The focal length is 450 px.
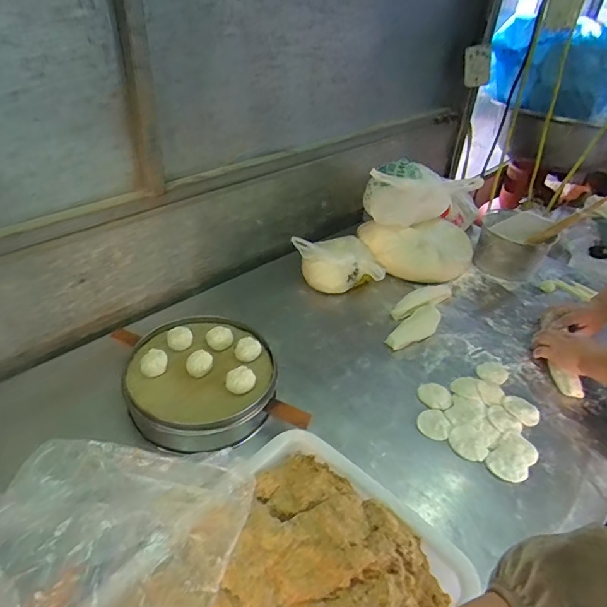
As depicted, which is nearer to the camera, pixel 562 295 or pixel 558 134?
pixel 562 295

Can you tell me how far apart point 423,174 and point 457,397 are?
529 millimetres

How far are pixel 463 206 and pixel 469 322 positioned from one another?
17.30 inches

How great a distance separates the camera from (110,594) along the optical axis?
392mm

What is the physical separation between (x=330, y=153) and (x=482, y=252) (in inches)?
18.73

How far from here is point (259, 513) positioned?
0.51 metres

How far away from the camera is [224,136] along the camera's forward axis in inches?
36.23

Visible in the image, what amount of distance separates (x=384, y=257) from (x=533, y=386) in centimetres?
45.7

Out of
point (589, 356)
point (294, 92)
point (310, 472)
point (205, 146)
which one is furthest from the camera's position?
point (294, 92)

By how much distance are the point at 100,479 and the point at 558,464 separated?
67.0 cm

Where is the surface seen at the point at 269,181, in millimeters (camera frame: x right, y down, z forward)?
(-75, -270, 1002)

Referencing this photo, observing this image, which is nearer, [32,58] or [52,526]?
[52,526]

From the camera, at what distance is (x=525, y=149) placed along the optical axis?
1633 millimetres

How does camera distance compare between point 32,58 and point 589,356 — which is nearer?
point 32,58

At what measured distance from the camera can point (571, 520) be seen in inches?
25.99

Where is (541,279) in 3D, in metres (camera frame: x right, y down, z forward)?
(0.619, -0.061, 1.179)

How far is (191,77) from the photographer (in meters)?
0.81

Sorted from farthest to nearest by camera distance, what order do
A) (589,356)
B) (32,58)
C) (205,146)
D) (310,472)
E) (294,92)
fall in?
(294,92), (205,146), (589,356), (32,58), (310,472)

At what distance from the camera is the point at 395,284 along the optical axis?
1.06 m

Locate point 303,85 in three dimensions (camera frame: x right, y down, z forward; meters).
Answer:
(-0.001, -0.484, 1.007)

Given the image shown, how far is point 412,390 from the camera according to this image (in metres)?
0.82

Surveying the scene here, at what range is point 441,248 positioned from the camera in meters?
1.02

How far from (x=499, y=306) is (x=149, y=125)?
0.83 metres
